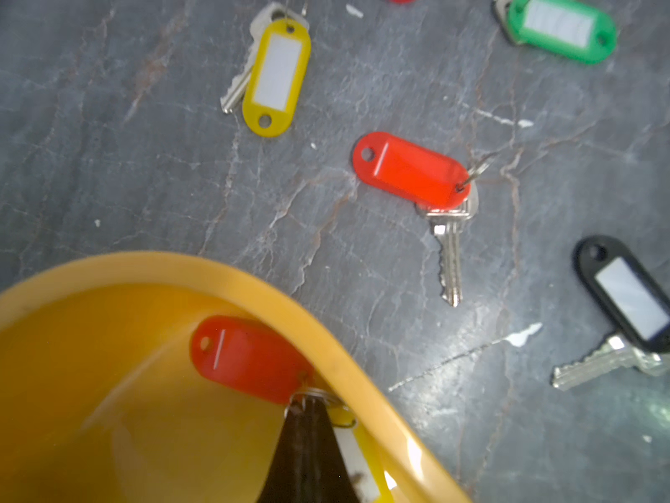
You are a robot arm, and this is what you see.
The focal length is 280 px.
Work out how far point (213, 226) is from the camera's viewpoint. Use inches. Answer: around 4.5 inches
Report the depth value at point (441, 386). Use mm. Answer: around 118 millimeters
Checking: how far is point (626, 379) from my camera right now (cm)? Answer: around 12.6 centimeters
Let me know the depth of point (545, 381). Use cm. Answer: around 12.3 centimeters
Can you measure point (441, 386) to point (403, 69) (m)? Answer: around 0.128 meters
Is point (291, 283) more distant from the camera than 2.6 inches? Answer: yes
